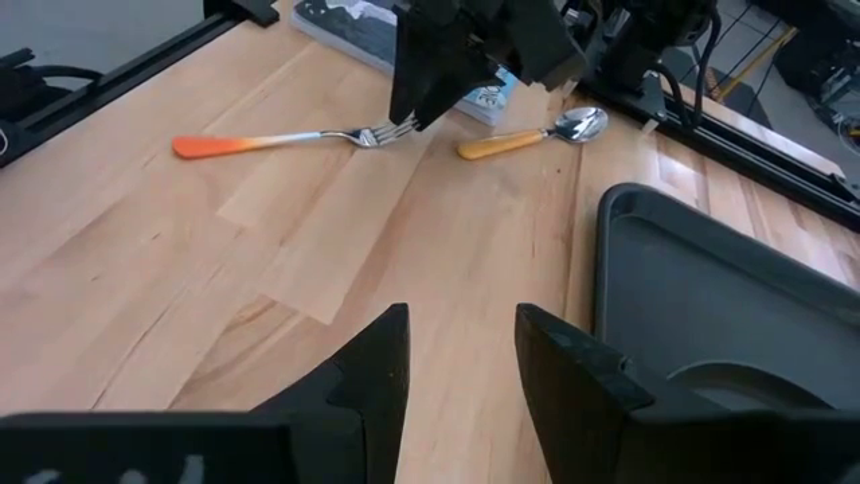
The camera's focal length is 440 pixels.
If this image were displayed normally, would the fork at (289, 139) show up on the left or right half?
Left.
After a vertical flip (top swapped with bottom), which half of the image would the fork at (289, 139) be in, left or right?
Left.
